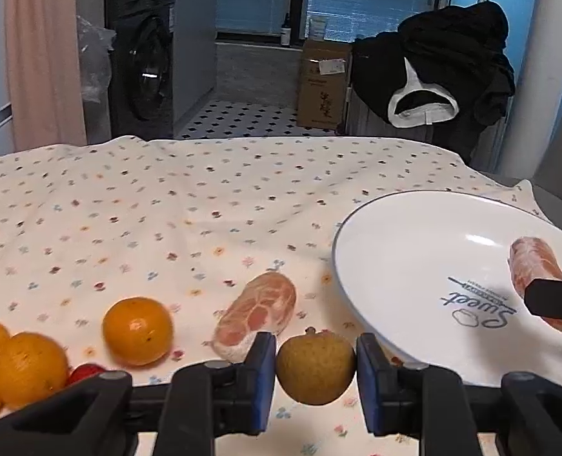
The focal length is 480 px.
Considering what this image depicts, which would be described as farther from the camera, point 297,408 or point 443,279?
point 443,279

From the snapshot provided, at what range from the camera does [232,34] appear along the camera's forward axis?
2.733 m

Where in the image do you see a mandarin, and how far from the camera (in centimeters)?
[137,331], 24.2 centimeters

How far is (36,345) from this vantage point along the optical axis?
217mm

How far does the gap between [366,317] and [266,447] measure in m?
0.086

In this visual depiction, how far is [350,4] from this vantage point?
256.6cm

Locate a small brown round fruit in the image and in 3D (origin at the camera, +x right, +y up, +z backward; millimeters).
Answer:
(315, 366), at (10, -41, -138)

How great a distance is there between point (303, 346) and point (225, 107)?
2707 millimetres

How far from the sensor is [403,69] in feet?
3.741

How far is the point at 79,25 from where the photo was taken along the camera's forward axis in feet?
4.107

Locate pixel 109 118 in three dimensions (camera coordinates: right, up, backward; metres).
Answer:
(-0.612, 0.387, -1.603)

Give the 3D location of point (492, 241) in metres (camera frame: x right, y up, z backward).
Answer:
(0.168, -0.010, -0.357)

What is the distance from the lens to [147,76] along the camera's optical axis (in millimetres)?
1807

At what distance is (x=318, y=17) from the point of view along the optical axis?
2.621 metres

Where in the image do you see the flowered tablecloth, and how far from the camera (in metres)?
[66, 218], 0.374 metres

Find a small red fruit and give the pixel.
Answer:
(87,372)

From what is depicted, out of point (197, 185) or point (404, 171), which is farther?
point (404, 171)

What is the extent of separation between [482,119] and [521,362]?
99.9 cm

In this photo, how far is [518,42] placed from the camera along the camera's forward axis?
1.328m

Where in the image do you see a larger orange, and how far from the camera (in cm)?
(28, 369), 20.8 cm

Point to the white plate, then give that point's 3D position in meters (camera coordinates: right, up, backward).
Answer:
(425, 245), at (0.109, -0.013, -0.353)

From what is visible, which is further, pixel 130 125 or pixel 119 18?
pixel 130 125

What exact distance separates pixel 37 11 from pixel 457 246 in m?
1.138
